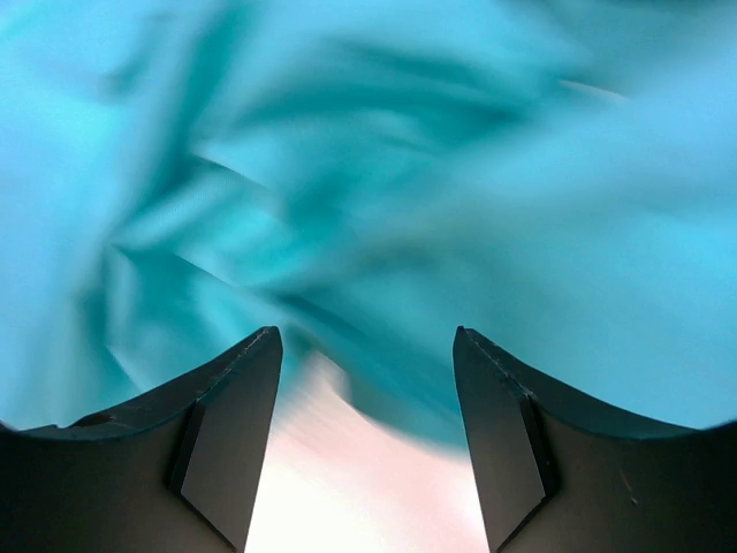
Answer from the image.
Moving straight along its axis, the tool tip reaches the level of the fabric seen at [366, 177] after 0.074 m.
